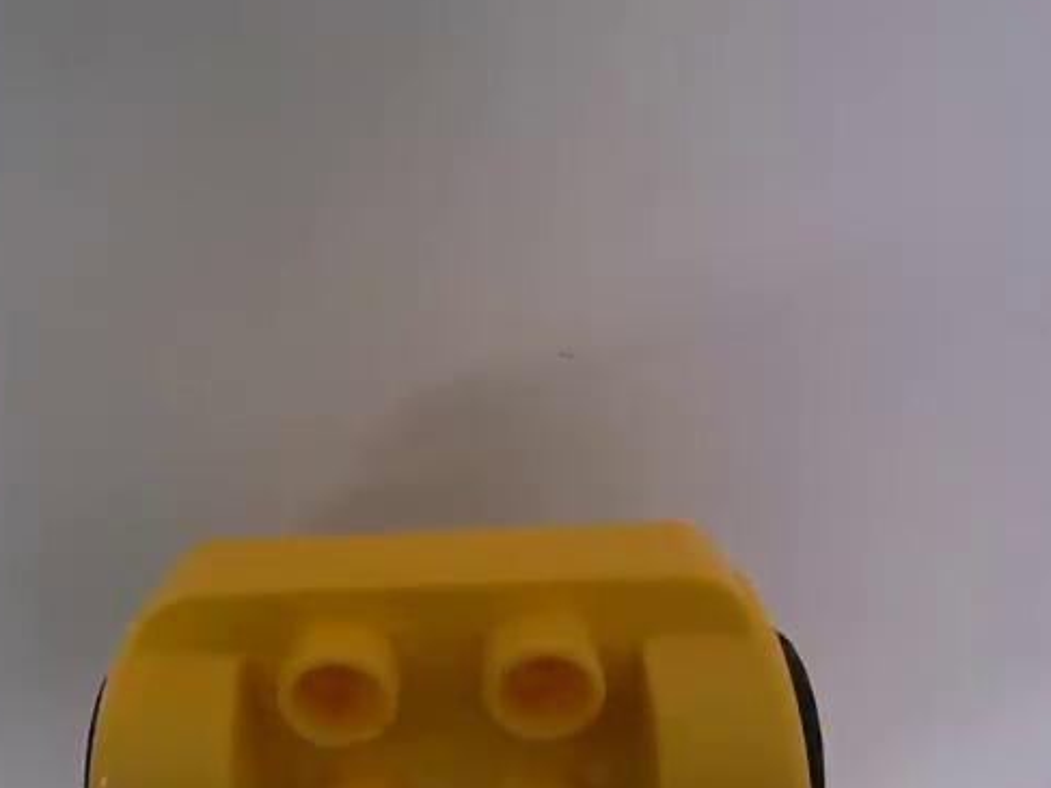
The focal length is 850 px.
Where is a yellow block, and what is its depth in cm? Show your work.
Location: (441, 767)
Opposite edges: (91, 762), (806, 762)
Size in pixels = 806 − 91 = 715 px
Physical size ≈ 5.3 cm
Depth = focal length × physical size ÷ size in pixels = 850 × 5.3 ÷ 715 = 6.3 cm
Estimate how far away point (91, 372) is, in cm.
9.2
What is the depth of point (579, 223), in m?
0.095
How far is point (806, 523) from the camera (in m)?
0.120
